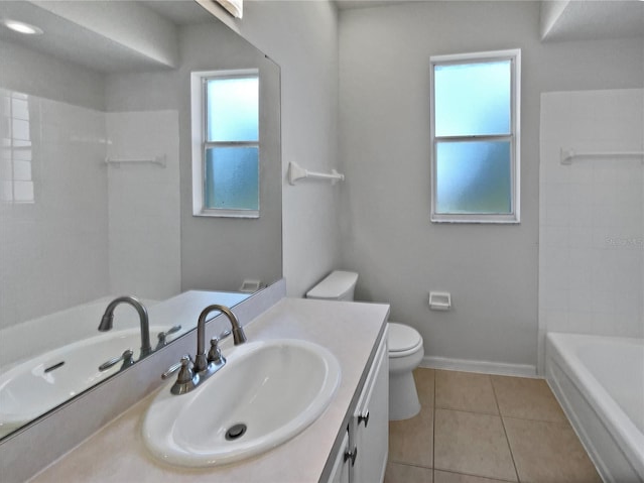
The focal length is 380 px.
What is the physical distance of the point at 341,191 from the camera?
116 inches

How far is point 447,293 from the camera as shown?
280 cm

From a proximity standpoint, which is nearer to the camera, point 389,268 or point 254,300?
point 254,300

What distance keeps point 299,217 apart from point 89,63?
1348 millimetres

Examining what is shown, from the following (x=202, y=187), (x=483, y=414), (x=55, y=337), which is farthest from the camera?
(x=483, y=414)

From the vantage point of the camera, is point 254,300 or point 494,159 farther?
point 494,159

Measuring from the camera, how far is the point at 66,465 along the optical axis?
71cm

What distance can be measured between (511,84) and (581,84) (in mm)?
413

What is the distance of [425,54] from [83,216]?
263cm

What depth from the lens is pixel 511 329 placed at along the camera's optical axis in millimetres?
2715

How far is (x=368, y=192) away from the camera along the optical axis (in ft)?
9.52

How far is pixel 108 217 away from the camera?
88 centimetres

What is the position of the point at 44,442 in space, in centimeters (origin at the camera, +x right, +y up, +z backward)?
(-51, -37, -70)

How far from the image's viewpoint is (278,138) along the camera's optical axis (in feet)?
5.83

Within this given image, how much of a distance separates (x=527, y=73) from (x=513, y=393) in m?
2.13

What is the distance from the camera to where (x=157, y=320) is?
1025 mm

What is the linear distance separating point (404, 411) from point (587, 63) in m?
2.50

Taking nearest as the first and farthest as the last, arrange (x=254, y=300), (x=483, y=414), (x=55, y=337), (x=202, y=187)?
(x=55, y=337) → (x=202, y=187) → (x=254, y=300) → (x=483, y=414)

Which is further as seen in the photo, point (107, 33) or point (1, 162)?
point (107, 33)

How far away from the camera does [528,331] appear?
2.69 metres

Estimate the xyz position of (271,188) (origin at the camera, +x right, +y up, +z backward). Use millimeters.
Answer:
(-230, 244, -1724)

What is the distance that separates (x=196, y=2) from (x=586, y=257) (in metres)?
2.70

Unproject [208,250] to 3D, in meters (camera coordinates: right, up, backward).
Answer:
(-0.39, -0.03, -1.30)
